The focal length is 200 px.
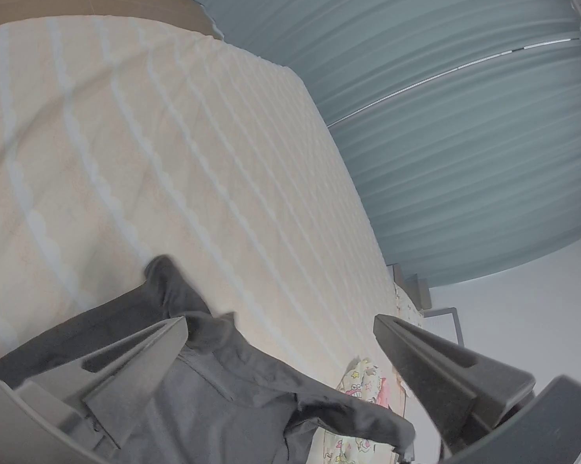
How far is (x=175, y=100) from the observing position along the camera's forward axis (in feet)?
0.839

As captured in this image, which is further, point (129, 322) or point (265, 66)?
point (265, 66)

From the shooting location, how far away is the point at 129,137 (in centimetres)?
18.7

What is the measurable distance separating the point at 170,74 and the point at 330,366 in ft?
2.226

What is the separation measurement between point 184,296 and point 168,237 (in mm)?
71

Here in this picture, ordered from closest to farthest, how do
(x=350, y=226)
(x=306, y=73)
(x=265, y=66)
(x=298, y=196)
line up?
(x=298, y=196), (x=265, y=66), (x=350, y=226), (x=306, y=73)

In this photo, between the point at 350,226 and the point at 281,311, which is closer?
the point at 281,311

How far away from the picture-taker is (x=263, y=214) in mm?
372

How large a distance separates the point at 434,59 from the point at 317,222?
1.340 meters

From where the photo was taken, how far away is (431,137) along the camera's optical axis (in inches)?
43.95

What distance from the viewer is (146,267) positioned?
0.181 meters

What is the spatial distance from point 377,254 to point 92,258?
1261 millimetres

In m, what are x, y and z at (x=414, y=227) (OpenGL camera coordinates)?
(0.990, 0.028, -1.500)

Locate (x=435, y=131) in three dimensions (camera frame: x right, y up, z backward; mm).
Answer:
(962, 643, -1084)

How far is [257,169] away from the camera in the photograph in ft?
1.285

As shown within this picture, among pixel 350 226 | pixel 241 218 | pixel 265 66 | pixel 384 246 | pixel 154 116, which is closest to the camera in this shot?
pixel 154 116

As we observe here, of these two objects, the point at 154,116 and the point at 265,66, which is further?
the point at 265,66

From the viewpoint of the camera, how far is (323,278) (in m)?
0.505

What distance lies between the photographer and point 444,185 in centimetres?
124.1

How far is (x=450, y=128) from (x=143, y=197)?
5.275ft

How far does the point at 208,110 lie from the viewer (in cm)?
31.3

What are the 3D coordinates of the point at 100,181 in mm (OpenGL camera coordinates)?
(-194, 49, -154)

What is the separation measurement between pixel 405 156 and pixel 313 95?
766 mm
